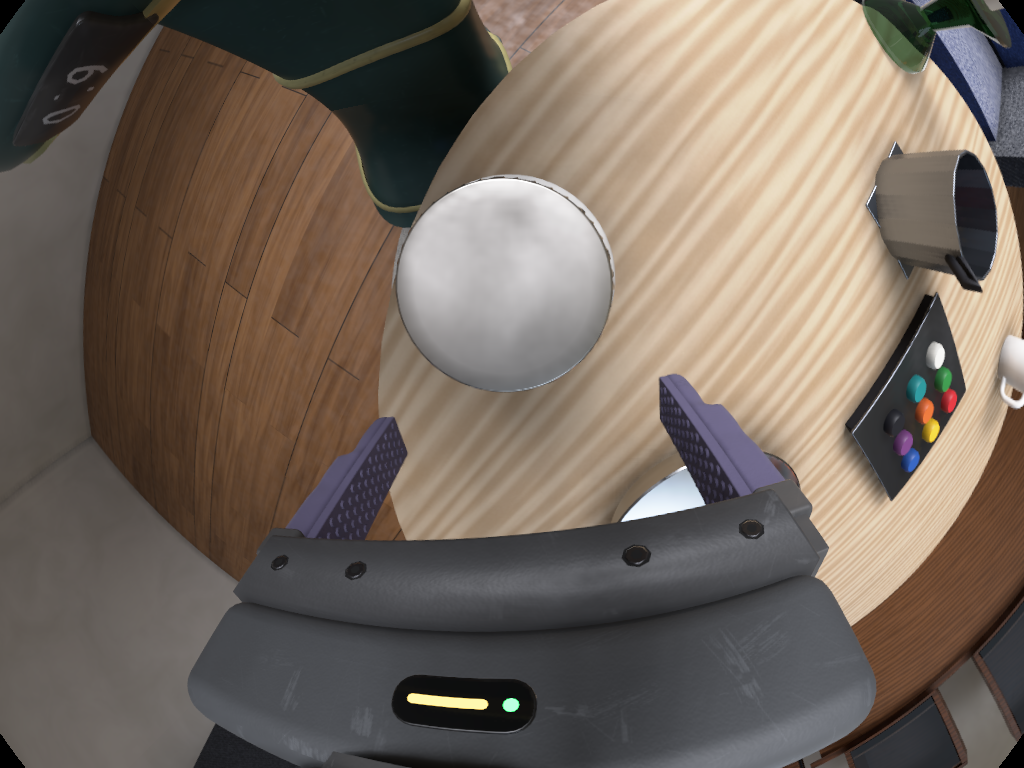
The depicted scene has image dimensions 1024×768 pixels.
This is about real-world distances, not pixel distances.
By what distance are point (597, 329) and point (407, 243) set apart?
69mm

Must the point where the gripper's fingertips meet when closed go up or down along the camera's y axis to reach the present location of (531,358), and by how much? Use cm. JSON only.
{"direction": "up", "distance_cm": 2.3}

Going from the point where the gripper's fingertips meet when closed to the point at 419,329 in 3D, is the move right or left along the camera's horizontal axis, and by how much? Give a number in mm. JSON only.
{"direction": "left", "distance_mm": 37}

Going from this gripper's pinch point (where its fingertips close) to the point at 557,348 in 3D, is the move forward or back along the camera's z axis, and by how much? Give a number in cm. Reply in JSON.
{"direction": "back", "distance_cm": 2.8}

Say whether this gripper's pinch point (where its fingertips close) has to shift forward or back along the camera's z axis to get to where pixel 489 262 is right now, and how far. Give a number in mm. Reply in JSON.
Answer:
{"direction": "back", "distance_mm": 37}

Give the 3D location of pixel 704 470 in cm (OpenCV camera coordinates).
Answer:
(5.7, 2.6, 9.8)

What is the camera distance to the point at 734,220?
22.1cm

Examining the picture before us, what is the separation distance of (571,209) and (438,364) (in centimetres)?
6.8

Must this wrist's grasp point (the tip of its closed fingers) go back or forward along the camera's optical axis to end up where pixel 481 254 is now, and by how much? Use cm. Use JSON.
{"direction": "back", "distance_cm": 3.8}

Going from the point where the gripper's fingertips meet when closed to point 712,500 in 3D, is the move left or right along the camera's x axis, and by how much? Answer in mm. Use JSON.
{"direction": "right", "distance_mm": 51}

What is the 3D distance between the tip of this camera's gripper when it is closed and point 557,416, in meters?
0.139

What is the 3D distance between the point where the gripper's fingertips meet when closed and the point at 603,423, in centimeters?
15.1

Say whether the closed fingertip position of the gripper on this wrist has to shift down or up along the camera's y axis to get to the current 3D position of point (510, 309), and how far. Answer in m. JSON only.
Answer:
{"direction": "up", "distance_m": 0.038}

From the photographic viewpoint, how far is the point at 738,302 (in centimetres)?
24.3

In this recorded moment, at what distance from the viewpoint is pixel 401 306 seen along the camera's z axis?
4.80 inches

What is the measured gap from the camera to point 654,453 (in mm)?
294

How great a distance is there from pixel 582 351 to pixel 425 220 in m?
0.068

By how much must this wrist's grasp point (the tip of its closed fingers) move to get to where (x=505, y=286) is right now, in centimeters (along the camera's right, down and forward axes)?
(-0.8, -4.6, -3.5)

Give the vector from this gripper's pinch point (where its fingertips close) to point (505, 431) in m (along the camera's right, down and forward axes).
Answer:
(-0.011, 0.024, 0.143)

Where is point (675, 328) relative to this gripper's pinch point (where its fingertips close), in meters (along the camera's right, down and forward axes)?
(0.115, -0.055, 0.103)
